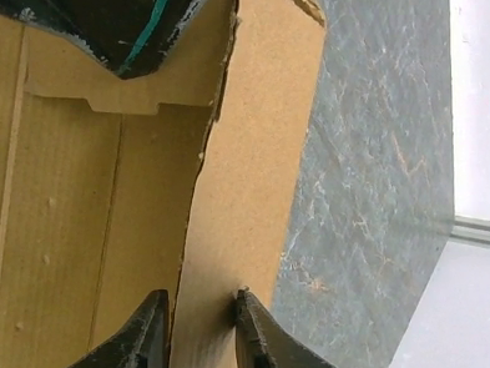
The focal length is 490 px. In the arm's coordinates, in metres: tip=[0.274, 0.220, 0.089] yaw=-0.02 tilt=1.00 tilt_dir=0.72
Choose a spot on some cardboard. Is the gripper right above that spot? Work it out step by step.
Cardboard: at (5, 197)
Going straight down, the gripper lands at: (199, 304)
Gap right in the picture ≈ -0.019 m
Gap up in the picture ≈ 0.027 m
Picture right, in the arm's axes = (cos(yaw), sin(yaw)) = (cos(-0.02), sin(-0.02)) = (1.000, -0.020)
Picture up, in the arm's axes = (-sin(yaw), cos(yaw)) = (0.020, 1.000)
Move = gap right * picture right + gap up * picture up = -0.019 * (1.000, -0.020) + 0.027 * (0.020, 1.000) = (-0.018, 0.027) m
New position = tip + move = (0.274, 0.220) + (-0.018, 0.027) = (0.256, 0.247) m
Length of the move = sqrt((-0.018)^2 + 0.027^2) = 0.032 m
Lined up (within 0.02 m)? 0.032 >= 0.02, so no
